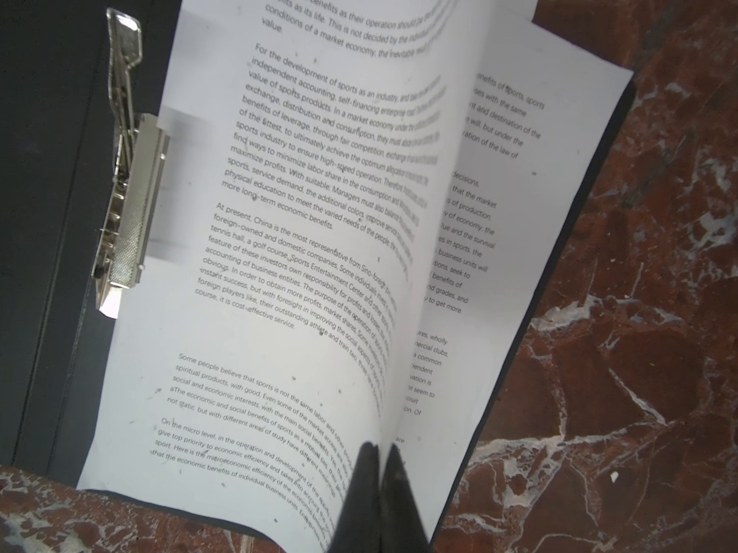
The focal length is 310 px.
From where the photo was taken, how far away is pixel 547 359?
18.7 centimetres

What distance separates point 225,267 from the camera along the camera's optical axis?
0.167 meters

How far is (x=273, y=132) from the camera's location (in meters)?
0.156

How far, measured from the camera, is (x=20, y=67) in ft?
0.491

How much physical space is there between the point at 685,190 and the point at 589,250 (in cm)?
6.2

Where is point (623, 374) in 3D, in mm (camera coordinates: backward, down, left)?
(-192, 57, -159)

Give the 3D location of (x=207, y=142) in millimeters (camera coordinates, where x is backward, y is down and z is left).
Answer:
(-156, -62, 79)

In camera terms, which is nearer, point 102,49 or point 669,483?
point 102,49

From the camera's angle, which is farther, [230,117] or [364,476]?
[230,117]

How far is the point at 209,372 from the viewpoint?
0.582ft

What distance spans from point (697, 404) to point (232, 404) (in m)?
0.292

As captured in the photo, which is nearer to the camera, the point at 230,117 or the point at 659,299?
the point at 230,117

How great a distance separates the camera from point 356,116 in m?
0.156

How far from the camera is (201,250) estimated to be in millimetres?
165

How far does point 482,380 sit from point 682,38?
0.201 m

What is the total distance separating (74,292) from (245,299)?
88 millimetres

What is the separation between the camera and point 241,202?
0.161 m

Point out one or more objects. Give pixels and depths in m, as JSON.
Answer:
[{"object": "metal clip", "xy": [133, 210], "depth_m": 0.139}, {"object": "top sheet", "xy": [278, 239], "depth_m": 0.166}]
